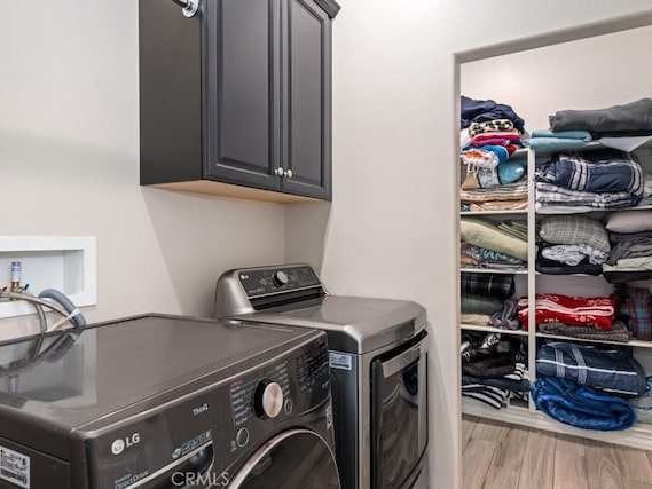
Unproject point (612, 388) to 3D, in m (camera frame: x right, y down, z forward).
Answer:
(1.61, 0.81, 2.38)

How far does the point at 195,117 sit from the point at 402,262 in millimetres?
963

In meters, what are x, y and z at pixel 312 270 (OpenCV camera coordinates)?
(-0.06, 0.11, 1.80)

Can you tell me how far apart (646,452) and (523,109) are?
2203 mm

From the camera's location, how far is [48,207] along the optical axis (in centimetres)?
103

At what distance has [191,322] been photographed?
1115mm

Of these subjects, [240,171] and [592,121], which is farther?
[592,121]

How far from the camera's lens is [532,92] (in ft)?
9.45

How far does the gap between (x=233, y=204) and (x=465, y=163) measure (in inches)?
66.4

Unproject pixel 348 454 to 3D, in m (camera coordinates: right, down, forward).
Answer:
(0.06, 0.56, 1.12)

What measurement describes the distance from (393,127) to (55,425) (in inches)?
60.1

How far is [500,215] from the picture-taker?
2.84 metres

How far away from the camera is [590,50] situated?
2721 mm

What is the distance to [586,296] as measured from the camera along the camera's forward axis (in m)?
2.70

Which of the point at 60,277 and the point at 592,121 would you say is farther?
the point at 592,121

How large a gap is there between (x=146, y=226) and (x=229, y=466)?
2.95 ft

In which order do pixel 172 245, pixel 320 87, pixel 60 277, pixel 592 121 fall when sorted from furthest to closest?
pixel 592 121 > pixel 320 87 > pixel 172 245 > pixel 60 277

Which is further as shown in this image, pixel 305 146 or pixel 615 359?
pixel 615 359

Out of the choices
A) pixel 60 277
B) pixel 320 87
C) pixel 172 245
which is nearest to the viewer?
pixel 60 277

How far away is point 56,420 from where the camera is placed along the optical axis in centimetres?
48

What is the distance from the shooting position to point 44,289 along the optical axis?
1.05m

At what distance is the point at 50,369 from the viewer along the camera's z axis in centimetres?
71

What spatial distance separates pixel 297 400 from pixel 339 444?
0.43 metres
